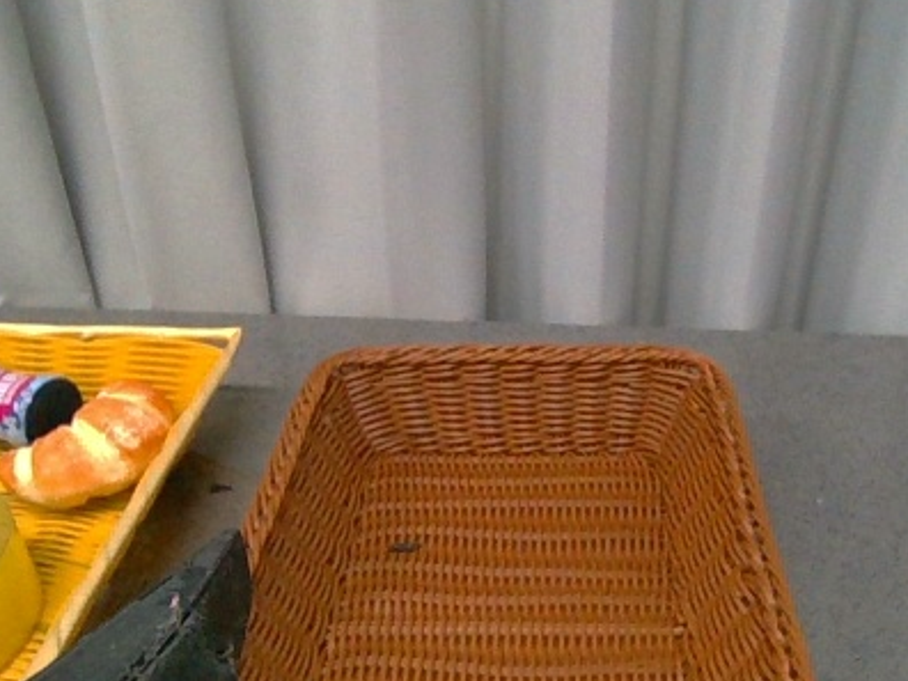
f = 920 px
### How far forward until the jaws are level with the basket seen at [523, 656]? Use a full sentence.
Projected onto the approach axis, the distance from the fingertips to the basket seen at [523, 656] comes to 9 in.

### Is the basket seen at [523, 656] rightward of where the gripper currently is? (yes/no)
no

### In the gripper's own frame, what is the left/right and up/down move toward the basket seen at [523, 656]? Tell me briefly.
Shift 1 in left and 10 in down.

